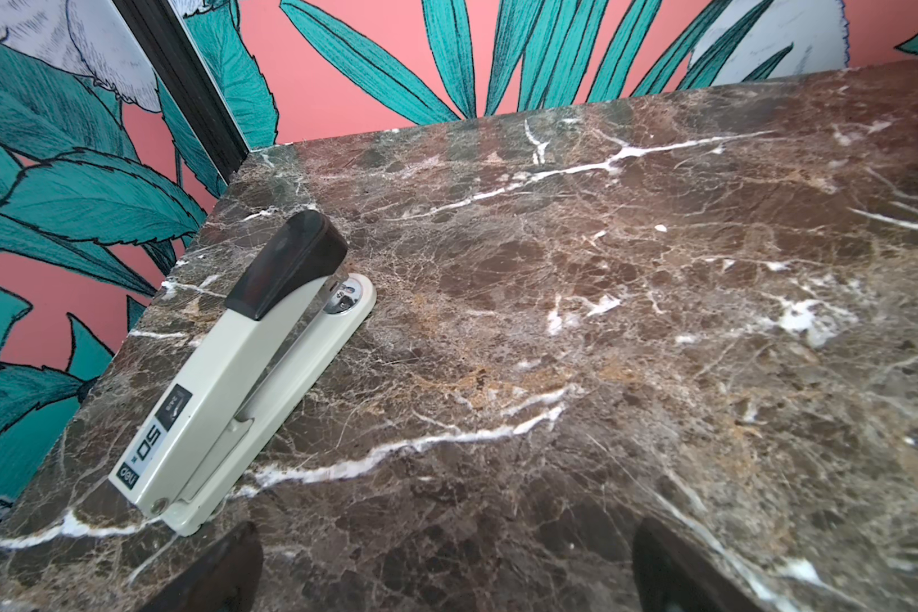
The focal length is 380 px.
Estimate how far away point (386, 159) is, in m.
0.343
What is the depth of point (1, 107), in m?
0.241
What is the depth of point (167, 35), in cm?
34.2
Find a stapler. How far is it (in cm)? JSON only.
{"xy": [242, 372], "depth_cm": 17.5}
